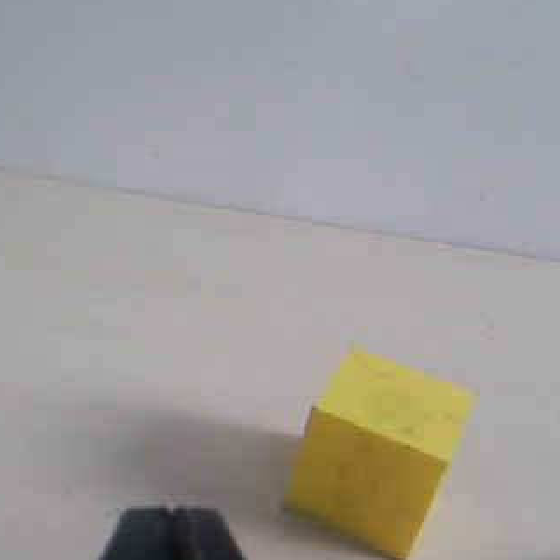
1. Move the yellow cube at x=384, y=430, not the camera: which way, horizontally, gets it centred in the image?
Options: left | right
left
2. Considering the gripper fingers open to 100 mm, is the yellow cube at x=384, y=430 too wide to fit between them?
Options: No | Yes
No
